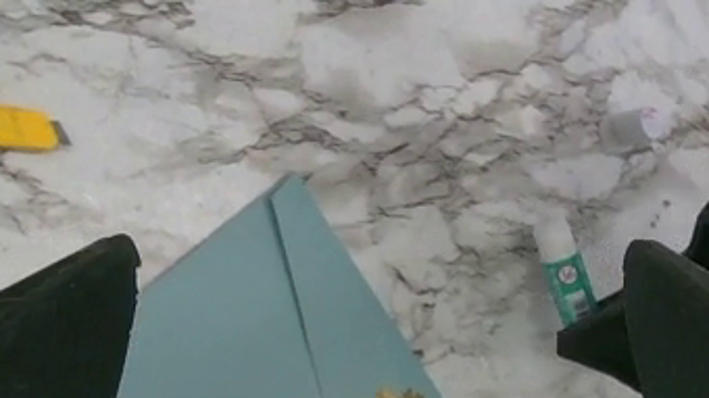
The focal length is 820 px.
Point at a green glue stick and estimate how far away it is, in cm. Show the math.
Pixel: (564, 265)
Edge pixels: (547, 219), (580, 316)
Size in pixels = sqrt((580 - 547)^2 + (316 - 219)^2) = 102 px
Actual size ≈ 5.3 cm
Distance = focal length * actual size / size in pixels = 820 * 5.3 / 102 = 42.6 cm
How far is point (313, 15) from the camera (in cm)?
36.8
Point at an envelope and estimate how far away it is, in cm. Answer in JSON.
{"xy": [272, 384], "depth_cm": 32.4}
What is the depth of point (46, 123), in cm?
28.1
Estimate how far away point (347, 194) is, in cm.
36.3
